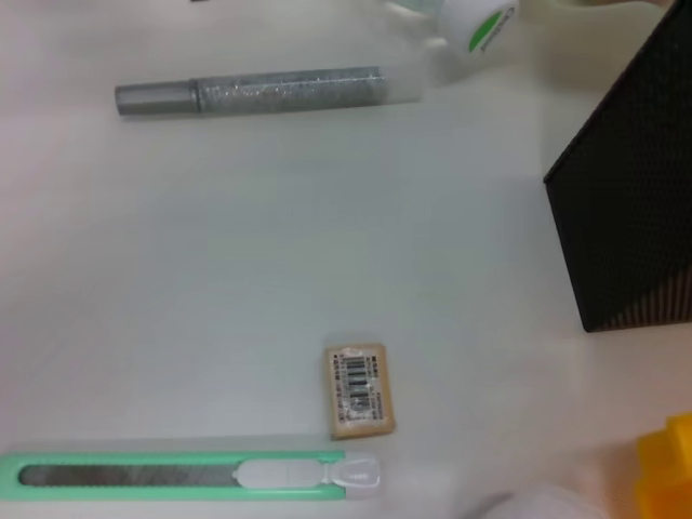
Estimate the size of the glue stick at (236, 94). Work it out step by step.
True span: about 13.3 cm
Opposite edges: (117, 102), (422, 83)
Apparent span = sqrt((422 - 117)^2 + (102 - 83)^2) = 306 px
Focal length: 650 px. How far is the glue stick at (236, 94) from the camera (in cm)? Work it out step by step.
Distance from the camera = focal length * true span / apparent span = 650 * 13.3 / 306 = 28.3 cm
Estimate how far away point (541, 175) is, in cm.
29.1
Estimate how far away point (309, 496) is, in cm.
22.3
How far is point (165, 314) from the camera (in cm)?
24.8
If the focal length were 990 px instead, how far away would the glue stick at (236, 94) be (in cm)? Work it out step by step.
Distance from the camera = focal length * true span / apparent span = 990 * 13.3 / 306 = 43.0 cm
